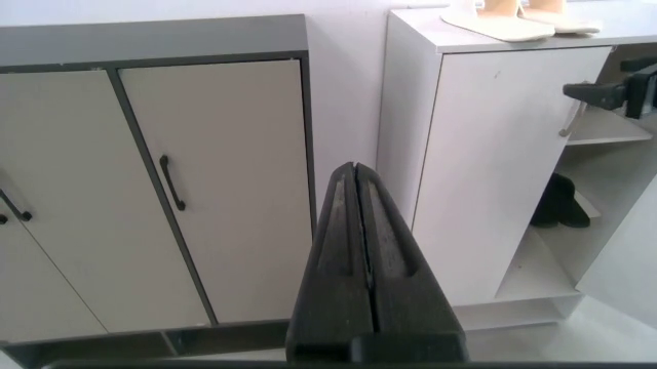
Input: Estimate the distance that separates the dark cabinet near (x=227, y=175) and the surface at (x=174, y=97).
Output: 13.1 centimeters
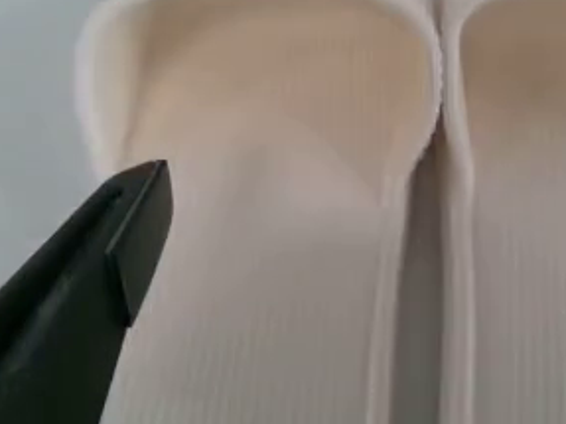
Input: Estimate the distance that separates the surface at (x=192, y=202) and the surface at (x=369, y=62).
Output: 9.3 centimeters
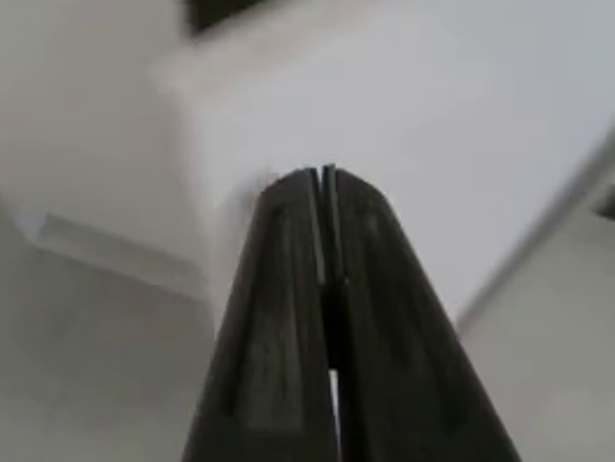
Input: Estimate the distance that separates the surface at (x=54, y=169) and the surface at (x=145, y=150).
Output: 15.7 centimeters
